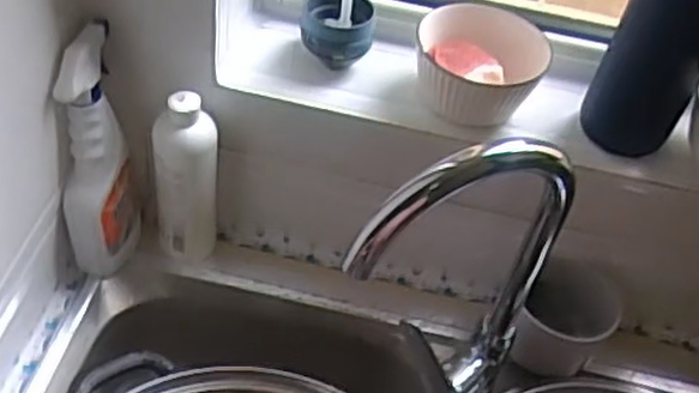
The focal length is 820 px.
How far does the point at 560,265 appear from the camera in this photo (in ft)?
2.645

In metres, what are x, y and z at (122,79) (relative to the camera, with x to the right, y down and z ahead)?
(-0.221, -0.114, 0.792)

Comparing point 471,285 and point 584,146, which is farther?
point 471,285

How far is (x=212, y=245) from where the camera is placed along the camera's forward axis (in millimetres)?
899

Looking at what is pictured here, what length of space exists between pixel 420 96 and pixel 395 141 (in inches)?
3.17

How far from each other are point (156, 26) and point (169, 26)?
13mm

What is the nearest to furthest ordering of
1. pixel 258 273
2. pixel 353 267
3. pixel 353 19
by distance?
pixel 353 267 → pixel 353 19 → pixel 258 273

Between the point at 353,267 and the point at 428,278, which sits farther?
the point at 428,278

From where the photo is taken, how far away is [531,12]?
863 millimetres

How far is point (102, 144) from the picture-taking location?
0.770 m

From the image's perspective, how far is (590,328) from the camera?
80.0 centimetres

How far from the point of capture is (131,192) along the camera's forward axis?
0.865 m

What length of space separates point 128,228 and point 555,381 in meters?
0.461

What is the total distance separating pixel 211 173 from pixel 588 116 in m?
0.366

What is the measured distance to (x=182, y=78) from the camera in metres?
0.781

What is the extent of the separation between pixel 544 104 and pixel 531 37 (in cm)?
7.1

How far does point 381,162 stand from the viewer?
885 millimetres

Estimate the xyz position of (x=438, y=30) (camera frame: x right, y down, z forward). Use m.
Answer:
(0.084, -0.159, 0.805)

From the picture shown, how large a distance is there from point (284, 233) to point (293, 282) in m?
0.062

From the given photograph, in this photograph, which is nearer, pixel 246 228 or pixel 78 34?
pixel 78 34

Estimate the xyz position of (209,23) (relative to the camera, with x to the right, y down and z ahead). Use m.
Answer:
(-0.126, -0.155, 0.737)

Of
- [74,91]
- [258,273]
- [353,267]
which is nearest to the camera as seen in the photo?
[353,267]

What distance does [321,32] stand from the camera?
78.9 cm
